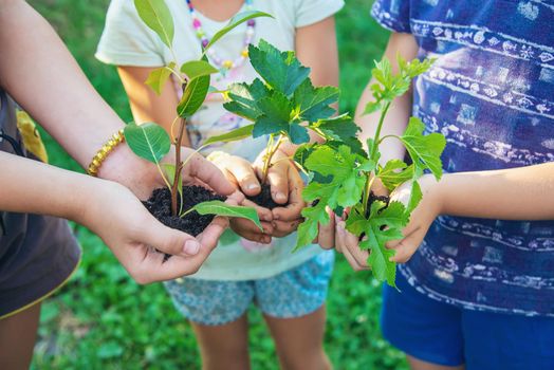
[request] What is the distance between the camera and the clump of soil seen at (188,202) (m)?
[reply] 1.119 m
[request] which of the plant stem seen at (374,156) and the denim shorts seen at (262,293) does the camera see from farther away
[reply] The denim shorts
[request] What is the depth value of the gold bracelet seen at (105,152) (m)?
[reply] 1.135 m
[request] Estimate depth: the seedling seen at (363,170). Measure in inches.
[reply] 38.1 in
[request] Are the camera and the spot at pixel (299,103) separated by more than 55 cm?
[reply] Yes
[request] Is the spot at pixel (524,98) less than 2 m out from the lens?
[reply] Yes
